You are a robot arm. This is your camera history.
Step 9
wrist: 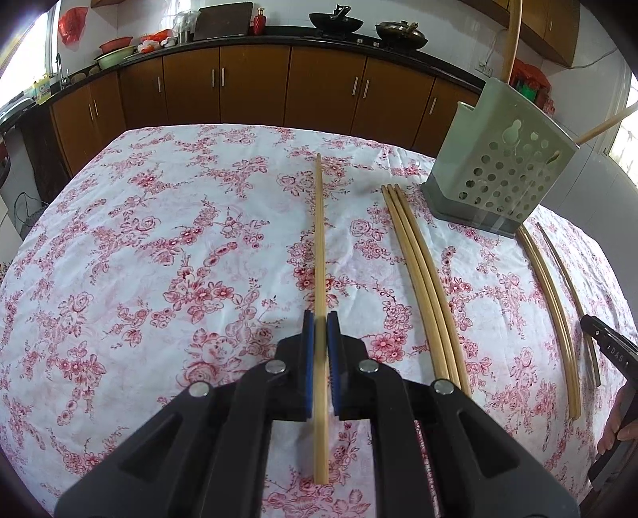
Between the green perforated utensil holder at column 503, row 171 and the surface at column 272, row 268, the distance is 8.2 inches.
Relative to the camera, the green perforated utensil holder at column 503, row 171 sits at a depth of 6.3 inches.
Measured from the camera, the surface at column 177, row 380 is 3.8 inches away.
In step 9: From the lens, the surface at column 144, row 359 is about 3.9 inches away.
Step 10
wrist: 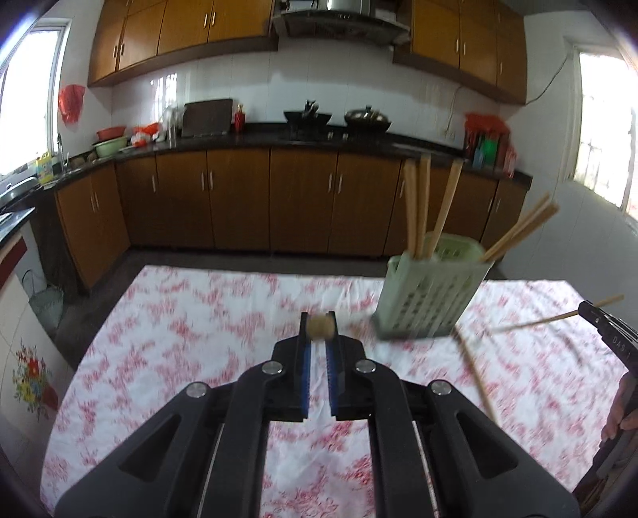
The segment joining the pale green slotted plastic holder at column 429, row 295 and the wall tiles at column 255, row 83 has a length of 74.6 inches.
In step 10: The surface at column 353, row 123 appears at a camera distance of 54.5 inches.
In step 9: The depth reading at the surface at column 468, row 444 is 1.6 inches.
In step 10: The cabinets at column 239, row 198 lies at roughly 54.0 inches from the camera.
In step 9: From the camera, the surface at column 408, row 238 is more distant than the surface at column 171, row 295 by 2.2 inches.
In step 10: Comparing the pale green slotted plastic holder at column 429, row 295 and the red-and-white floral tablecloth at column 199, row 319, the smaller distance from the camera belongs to the pale green slotted plastic holder.
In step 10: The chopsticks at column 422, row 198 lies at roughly 7.2 inches from the camera.
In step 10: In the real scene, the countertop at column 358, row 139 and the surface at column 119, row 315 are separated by 58.5 inches, point to point.
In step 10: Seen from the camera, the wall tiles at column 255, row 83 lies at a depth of 56.8 inches.
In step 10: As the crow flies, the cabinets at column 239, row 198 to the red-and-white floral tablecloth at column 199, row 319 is 46.2 inches.
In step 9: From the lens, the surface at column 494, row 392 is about 4.3 inches away.
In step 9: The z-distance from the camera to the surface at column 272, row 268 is 5.8 inches.
